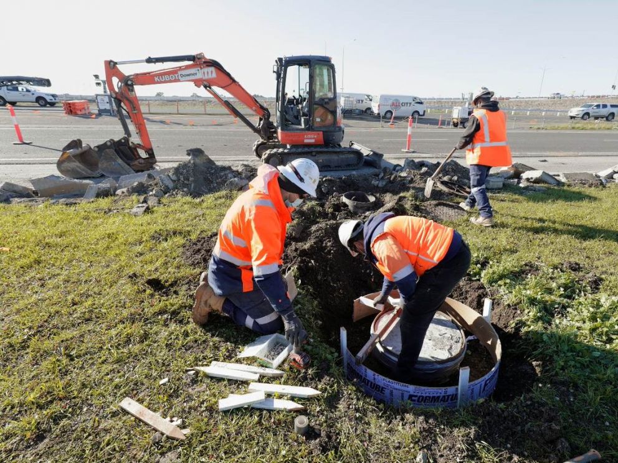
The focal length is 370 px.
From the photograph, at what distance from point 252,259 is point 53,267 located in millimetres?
3126

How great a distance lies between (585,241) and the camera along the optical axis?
5.29m

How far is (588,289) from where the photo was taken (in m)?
4.00

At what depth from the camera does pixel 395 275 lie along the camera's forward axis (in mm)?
2713

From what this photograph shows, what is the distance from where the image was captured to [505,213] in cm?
640

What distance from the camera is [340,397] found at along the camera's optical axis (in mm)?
2781

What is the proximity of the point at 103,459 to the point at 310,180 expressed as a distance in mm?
2410

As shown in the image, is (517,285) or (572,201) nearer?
(517,285)

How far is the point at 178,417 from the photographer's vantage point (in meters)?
2.62

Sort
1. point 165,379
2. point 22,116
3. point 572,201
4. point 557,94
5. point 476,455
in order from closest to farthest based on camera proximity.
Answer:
1. point 476,455
2. point 165,379
3. point 572,201
4. point 22,116
5. point 557,94

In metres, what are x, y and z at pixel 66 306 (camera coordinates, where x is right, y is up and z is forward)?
(-2.50, -0.77, 3.77)

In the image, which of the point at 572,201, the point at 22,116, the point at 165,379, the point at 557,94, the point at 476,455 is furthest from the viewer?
the point at 557,94

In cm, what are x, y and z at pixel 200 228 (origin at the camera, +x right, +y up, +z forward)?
(-168, 5, 564)

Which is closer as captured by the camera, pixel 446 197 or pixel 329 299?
pixel 329 299

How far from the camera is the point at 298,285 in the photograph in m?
4.18

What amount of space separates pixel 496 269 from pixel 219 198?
16.1 ft

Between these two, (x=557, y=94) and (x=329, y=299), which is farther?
(x=557, y=94)

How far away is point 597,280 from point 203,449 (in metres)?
4.43

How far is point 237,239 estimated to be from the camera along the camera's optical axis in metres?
3.10

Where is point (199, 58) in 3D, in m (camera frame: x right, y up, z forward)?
(-2.69, 4.26, 8.97)

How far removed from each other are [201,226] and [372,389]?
3709 millimetres

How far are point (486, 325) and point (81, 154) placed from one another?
9.35 metres

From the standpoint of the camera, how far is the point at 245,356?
313cm
